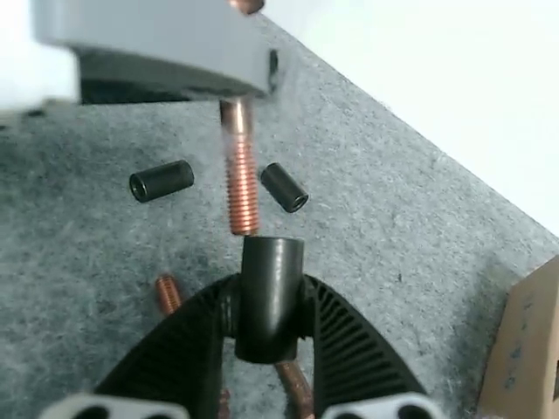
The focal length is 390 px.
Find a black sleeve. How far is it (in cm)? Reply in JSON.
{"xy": [268, 293], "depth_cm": 11.7}
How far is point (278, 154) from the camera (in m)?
0.31
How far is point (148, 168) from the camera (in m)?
0.23
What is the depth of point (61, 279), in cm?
18.4
